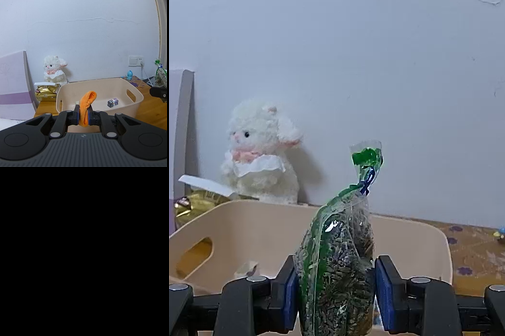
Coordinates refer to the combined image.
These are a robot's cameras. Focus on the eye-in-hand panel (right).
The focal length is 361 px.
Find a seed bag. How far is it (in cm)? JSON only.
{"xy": [337, 268], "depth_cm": 11.7}
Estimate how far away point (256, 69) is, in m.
0.710
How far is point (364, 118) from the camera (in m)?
0.685
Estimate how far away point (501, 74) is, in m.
0.590
